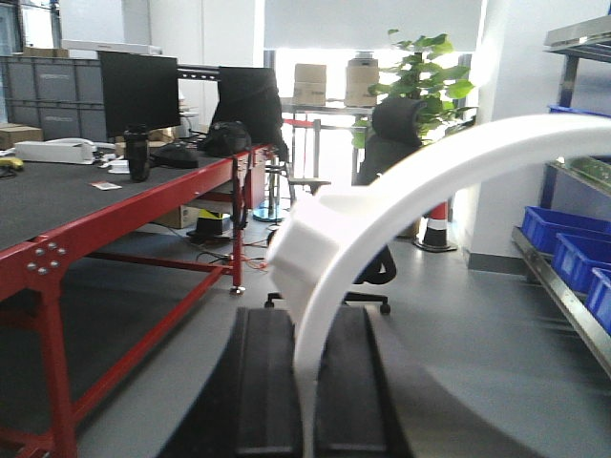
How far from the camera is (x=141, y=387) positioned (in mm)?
1829

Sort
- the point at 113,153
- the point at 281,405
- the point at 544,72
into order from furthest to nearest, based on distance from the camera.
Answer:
1. the point at 544,72
2. the point at 113,153
3. the point at 281,405

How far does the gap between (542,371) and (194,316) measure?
1.591 metres

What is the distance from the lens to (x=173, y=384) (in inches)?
72.88

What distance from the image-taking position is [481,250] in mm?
2868

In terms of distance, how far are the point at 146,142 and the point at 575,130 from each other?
5.783 feet

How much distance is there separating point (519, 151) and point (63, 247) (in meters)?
1.362

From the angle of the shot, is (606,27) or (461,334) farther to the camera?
(461,334)

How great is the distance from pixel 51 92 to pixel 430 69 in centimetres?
222.7

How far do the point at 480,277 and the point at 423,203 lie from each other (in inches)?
117.06

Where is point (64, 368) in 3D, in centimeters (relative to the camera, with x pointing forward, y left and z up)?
(130.4, 66.5, -42.1)

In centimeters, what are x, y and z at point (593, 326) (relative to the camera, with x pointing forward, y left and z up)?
(166.0, -100.6, -38.8)

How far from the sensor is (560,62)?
2.475 meters

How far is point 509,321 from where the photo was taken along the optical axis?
7.721ft

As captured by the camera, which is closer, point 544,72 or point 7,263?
point 7,263

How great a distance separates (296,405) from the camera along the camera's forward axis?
0.081 metres

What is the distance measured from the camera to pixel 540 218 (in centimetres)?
236.9

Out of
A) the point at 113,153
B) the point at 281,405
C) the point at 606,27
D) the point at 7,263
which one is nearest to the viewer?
the point at 281,405

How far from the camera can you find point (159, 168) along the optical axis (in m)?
2.033

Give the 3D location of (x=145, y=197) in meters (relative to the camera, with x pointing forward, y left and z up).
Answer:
(1.627, 0.554, 0.066)

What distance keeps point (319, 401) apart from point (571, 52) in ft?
9.012

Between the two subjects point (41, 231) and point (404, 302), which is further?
point (404, 302)

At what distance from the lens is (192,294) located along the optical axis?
2314 millimetres
